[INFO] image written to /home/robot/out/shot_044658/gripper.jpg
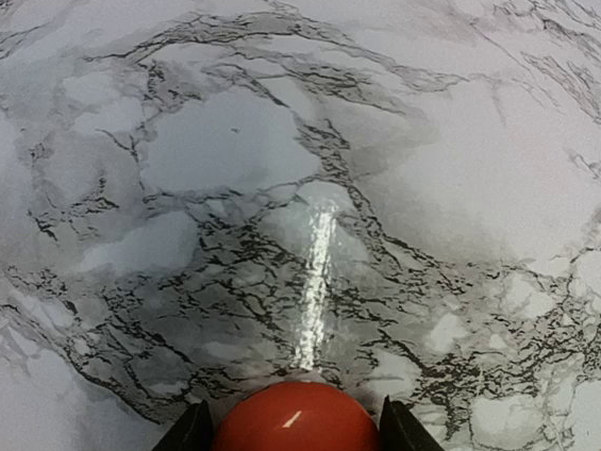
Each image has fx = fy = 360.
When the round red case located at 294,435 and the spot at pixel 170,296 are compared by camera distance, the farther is the spot at pixel 170,296.
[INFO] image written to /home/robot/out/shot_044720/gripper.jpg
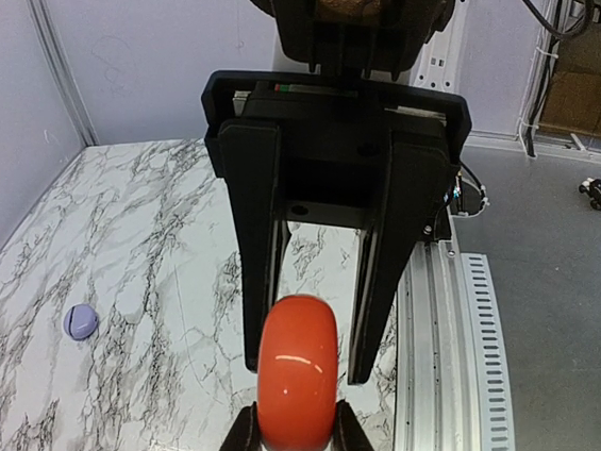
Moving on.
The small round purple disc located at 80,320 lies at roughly 391mm from the camera.
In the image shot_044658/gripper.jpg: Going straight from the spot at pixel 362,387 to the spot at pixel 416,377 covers 19mm.
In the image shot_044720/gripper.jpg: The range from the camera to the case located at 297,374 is 79mm.
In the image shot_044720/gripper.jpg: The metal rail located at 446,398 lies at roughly 316mm from the camera.
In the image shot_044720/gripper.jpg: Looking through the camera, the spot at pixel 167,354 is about 376mm away.
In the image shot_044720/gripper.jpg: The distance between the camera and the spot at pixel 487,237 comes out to 463mm.
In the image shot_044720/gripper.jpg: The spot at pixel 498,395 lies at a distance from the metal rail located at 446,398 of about 61mm.
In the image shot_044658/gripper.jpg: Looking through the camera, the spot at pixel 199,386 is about 98mm away.
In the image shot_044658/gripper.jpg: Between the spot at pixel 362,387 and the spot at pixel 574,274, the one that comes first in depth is the spot at pixel 362,387.
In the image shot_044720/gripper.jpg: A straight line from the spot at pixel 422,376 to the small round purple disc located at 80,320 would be 416mm long.
